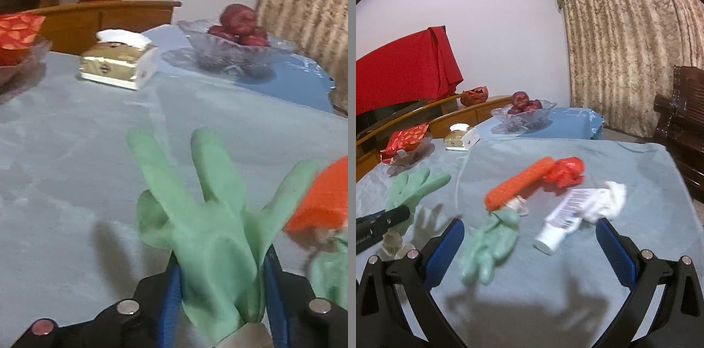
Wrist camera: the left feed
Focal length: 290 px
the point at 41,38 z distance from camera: 42.6 cm
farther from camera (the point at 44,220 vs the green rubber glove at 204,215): the point at 44,220
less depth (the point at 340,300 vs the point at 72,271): the point at 340,300
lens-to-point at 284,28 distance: 202.2 cm
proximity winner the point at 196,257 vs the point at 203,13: the point at 196,257
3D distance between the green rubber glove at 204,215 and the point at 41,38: 47.0 cm
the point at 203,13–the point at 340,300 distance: 210.7 cm
